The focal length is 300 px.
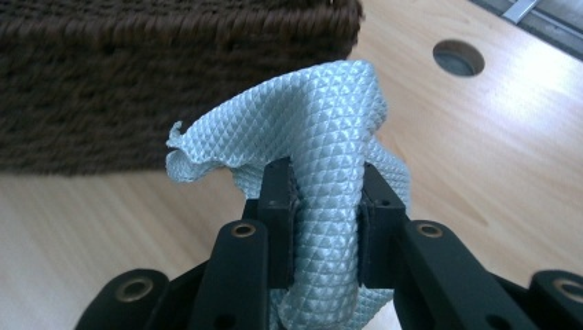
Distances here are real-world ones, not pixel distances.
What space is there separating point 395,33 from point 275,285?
0.295 meters

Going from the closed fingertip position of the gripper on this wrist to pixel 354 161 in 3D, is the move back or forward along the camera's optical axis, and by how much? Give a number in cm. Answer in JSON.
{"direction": "back", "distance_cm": 3.3}

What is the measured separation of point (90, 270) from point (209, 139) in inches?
6.02

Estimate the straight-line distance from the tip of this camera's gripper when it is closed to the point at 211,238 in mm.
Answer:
119

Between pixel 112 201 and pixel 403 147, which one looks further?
pixel 403 147

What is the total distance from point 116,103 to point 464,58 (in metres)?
0.311

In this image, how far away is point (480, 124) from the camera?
0.254m

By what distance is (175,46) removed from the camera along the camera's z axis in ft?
0.424

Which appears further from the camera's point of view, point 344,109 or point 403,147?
point 403,147

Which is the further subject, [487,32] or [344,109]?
[487,32]

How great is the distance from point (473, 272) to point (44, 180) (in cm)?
26.7

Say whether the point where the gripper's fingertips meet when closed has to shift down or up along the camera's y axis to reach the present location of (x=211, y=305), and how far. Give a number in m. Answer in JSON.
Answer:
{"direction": "down", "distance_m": 0.017}

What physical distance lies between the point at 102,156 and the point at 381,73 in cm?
23.5

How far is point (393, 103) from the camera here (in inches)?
10.22

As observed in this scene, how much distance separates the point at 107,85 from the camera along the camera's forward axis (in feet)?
0.479

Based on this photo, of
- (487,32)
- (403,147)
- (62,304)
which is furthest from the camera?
(487,32)

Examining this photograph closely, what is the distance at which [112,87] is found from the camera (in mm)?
147

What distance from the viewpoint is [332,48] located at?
13.6 centimetres

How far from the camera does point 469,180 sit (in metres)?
0.230

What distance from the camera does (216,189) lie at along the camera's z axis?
218mm

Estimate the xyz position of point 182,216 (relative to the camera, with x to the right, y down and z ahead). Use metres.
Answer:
(-0.076, 0.036, 0.209)

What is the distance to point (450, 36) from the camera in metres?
0.300

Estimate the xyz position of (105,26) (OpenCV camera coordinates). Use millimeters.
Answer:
(-76, -56, 121)

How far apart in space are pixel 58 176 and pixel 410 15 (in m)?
0.351

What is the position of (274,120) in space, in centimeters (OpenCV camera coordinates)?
(-0.5, -1.4, 9.4)

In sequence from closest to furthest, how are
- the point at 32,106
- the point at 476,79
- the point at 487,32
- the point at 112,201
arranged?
1. the point at 32,106
2. the point at 112,201
3. the point at 476,79
4. the point at 487,32

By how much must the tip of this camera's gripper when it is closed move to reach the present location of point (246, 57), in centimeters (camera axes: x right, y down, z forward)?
(-2.9, -5.6, 2.5)
